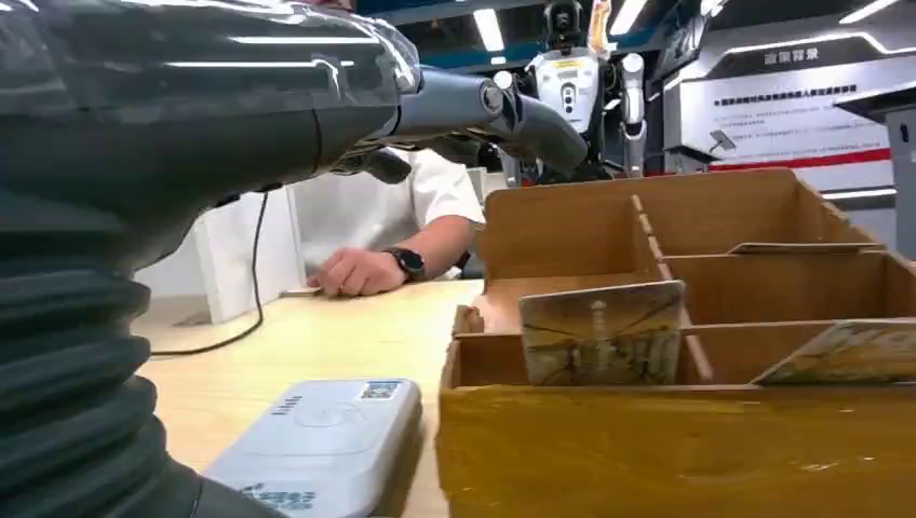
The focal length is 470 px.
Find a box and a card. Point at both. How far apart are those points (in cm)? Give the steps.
Box: at (669, 459), depth ≈ 16.2 cm
Card: at (602, 334), depth ≈ 16.2 cm
Offset across the image ≈ 5.0 cm
Depth offset = 16.2 − 16.2 = 0.0 cm
Straight-line distance = √(offset across the image² + depth offset²) = √(5.0² + 0.0²) = 5.0 cm
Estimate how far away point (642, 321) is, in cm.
15.7
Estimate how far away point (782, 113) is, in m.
6.033
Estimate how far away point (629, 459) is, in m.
0.165
